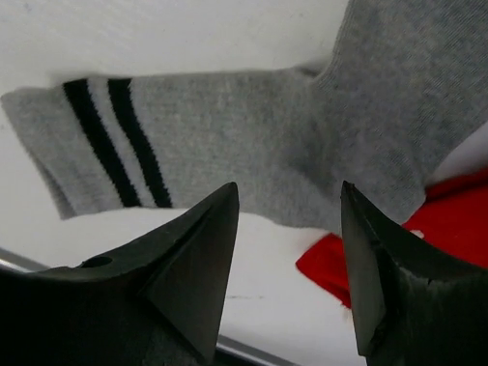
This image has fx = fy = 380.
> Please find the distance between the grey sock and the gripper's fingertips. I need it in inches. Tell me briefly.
The gap between the jaw tips and the grey sock is about 3.7 inches.
